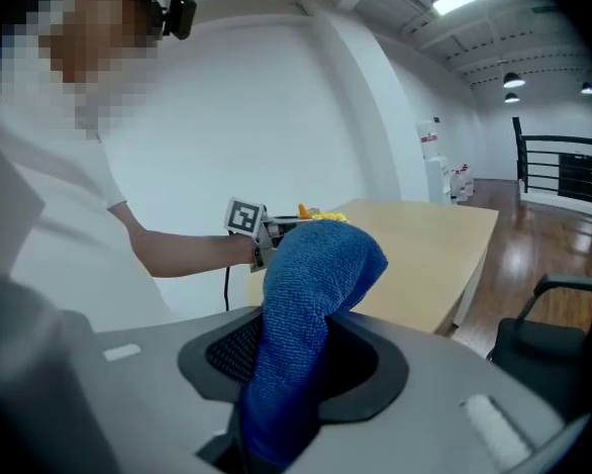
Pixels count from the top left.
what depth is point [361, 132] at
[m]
Approx. 1.154 meters
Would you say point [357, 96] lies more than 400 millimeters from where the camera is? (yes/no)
Yes
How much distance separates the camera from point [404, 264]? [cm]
Approx. 41.1 centimeters
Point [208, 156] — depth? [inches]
Approx. 32.7 inches
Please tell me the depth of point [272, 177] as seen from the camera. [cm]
Approx. 100.2 centimeters
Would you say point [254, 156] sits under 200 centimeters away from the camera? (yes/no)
Yes
